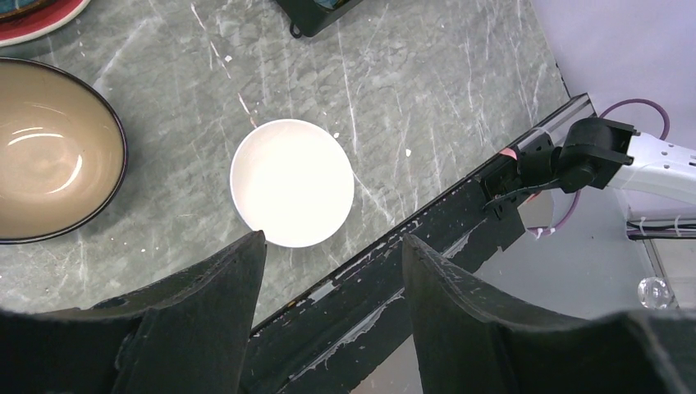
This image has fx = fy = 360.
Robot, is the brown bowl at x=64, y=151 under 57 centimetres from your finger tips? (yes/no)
Yes.

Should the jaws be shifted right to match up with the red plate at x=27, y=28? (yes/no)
No.

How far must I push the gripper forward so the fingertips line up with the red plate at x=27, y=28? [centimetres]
~18.8 centimetres.

